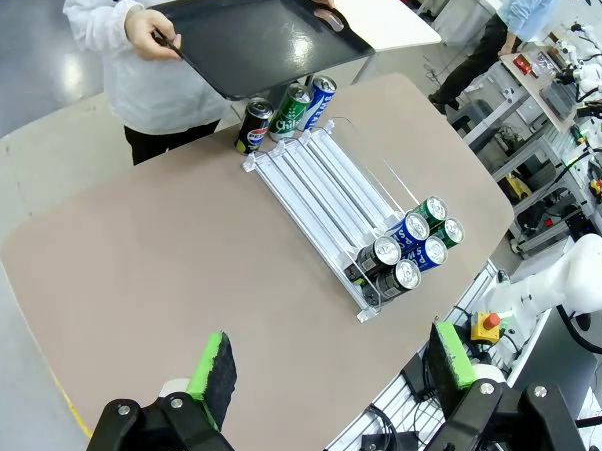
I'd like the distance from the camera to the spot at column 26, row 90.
around 146.7cm

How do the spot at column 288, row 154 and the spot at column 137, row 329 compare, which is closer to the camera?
the spot at column 137, row 329

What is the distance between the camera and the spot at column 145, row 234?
around 57.0cm

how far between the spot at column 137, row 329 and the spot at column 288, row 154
around 45.1cm

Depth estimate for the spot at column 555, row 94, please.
around 178.9cm

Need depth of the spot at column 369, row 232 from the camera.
around 73.8cm

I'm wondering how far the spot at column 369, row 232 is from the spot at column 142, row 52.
around 54.9cm

